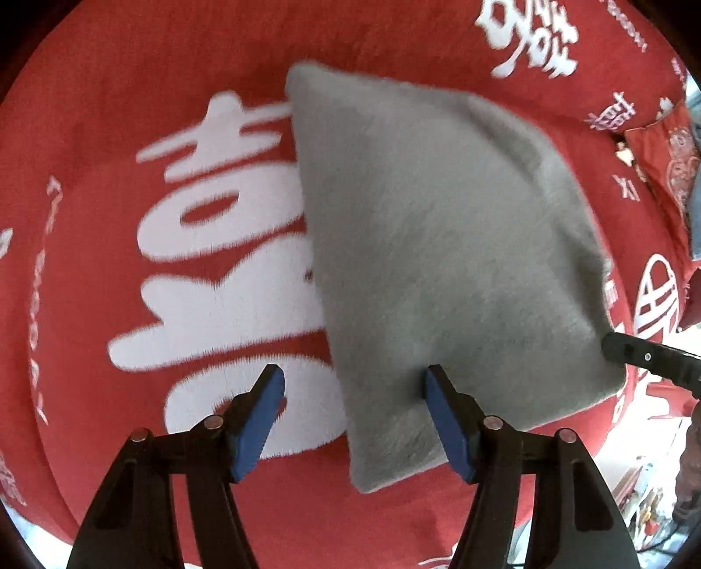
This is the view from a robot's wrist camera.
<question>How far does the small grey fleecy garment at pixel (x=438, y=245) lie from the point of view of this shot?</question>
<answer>Roughly 12.5 cm from the viewpoint.</answer>
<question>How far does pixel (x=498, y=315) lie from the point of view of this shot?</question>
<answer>Roughly 12.5 cm from the viewpoint.</answer>
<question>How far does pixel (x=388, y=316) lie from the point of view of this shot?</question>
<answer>Roughly 11.4 cm from the viewpoint.</answer>
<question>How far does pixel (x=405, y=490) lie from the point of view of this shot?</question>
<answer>Roughly 13.3 cm from the viewpoint.</answer>
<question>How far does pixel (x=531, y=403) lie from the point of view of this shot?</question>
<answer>Roughly 11.8 cm from the viewpoint.</answer>
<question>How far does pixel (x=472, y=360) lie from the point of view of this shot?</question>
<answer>Roughly 11.8 cm from the viewpoint.</answer>
